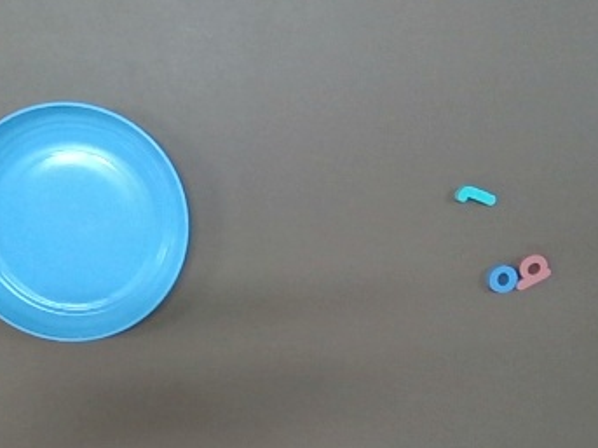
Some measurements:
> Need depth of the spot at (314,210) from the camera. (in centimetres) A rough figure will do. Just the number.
59
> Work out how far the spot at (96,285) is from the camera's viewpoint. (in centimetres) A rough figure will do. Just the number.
56
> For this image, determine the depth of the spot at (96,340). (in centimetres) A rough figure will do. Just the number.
57
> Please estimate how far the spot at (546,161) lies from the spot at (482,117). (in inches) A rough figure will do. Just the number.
3
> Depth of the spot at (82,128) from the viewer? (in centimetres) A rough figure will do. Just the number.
54
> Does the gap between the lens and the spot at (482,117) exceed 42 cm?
Yes
